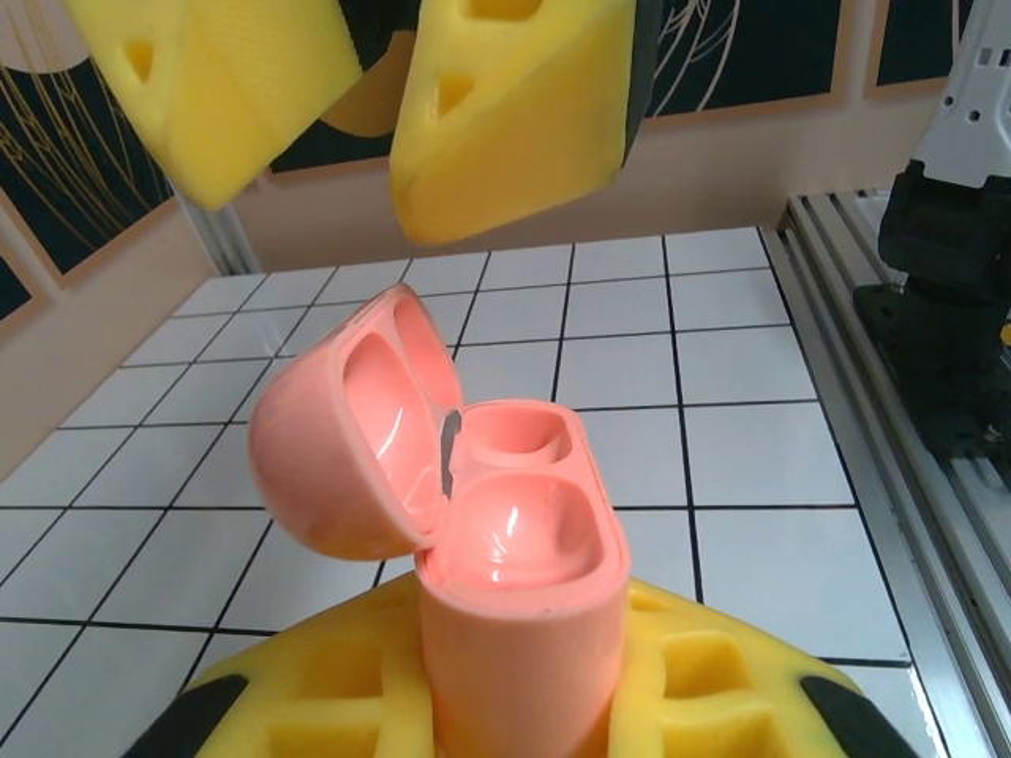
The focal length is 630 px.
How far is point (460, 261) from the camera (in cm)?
74.3
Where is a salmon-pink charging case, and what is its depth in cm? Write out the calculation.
Pixel: (373, 461)
Edge pixels: (330, 336), (606, 712)
Size in pixels = sqrt((606 - 330)^2 + (712 - 336)^2) = 466 px
Physical size ≈ 4.7 cm
Depth = focal length * physical size / size in pixels = 630 * 4.7 / 466 = 6.4 cm
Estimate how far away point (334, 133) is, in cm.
75.4
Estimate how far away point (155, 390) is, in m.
0.640
